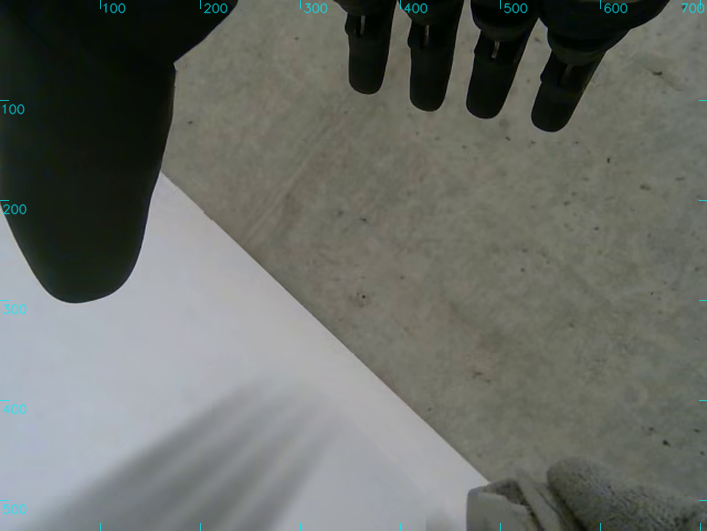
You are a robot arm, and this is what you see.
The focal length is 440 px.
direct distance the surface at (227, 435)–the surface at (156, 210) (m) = 0.37
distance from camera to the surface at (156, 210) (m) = 0.60
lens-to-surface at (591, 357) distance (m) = 0.59
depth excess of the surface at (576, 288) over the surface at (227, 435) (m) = 0.25
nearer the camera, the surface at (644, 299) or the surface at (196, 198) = surface at (644, 299)
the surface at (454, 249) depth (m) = 0.64
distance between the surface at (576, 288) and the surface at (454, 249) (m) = 0.17
